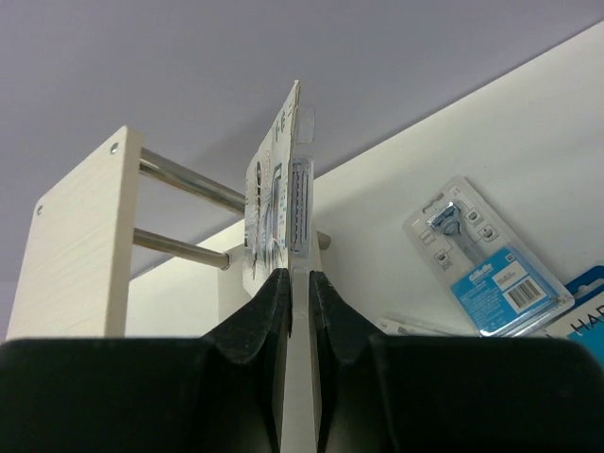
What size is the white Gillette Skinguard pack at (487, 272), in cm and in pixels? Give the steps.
Physical size: about 19.6 cm
Edges: (425, 204), (538, 327)
Size in pixels = sqrt((538 - 425)^2 + (327 - 204)^2) = 167 px
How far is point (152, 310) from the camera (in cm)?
83.1
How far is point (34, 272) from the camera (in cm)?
37.2
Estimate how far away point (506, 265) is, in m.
0.396
